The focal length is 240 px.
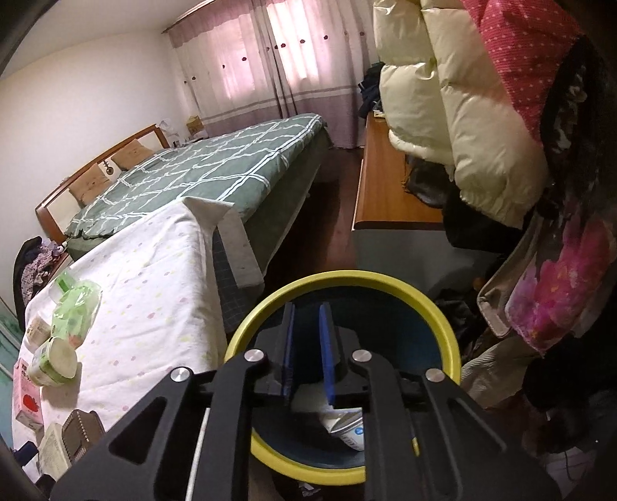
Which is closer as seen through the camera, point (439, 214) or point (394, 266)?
point (439, 214)

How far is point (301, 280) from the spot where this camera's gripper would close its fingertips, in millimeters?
162

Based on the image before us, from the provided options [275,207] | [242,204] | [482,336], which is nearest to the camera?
[482,336]

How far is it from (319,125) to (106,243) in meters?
1.861

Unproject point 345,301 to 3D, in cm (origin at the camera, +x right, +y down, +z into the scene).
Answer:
(5.0, 6.4, 29.6)

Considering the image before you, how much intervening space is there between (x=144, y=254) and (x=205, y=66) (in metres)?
3.428

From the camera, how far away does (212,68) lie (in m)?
2.317

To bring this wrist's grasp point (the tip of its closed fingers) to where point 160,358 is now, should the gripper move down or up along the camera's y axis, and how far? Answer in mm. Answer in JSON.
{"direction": "down", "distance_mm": 70}

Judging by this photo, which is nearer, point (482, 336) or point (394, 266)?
point (482, 336)

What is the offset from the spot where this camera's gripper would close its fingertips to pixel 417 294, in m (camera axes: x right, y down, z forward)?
(0.122, 0.011, 0.111)

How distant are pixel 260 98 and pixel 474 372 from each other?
3253mm

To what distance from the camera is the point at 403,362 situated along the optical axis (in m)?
0.275

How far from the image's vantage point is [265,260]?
104.2cm

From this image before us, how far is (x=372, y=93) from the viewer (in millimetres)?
1807

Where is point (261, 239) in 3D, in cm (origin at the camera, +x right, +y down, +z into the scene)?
(-19.3, -5.2, 101.7)

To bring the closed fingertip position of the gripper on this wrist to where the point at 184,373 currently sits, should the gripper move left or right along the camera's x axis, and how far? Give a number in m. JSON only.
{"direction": "left", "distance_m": 0.042}

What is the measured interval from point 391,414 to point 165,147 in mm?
3464

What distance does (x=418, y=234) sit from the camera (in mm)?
545

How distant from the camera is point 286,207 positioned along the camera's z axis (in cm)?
124.7

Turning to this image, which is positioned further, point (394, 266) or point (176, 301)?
point (394, 266)

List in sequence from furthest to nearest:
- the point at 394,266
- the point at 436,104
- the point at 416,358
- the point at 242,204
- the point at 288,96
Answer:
1. the point at 288,96
2. the point at 242,204
3. the point at 394,266
4. the point at 416,358
5. the point at 436,104

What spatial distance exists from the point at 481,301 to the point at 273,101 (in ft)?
10.123

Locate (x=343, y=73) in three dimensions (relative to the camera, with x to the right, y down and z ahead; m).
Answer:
(0.426, -2.020, 2.100)

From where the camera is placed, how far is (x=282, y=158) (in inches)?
46.07

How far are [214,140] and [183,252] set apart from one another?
87.54 inches

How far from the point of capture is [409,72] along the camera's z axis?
0.192m

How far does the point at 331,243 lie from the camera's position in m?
1.540
